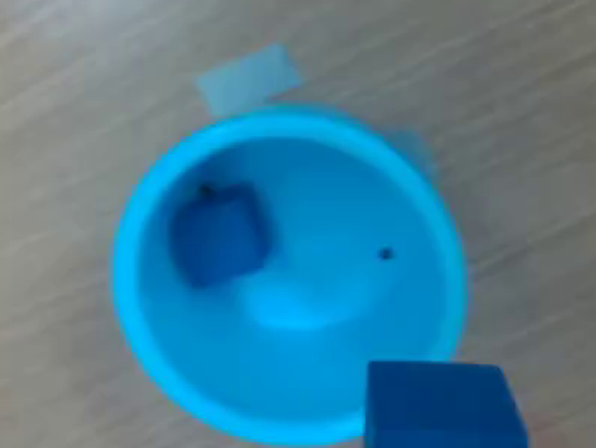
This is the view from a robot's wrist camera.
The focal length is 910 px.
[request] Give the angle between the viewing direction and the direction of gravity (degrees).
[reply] 18°
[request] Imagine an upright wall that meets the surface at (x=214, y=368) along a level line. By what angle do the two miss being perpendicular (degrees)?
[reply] 89°
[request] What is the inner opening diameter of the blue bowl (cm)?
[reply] 9.1 centimeters
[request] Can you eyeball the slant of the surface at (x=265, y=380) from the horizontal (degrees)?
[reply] 90°
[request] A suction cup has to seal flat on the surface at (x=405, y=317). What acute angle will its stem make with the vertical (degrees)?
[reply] 88°
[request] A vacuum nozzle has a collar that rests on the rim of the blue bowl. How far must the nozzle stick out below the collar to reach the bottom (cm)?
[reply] 7.0 centimeters
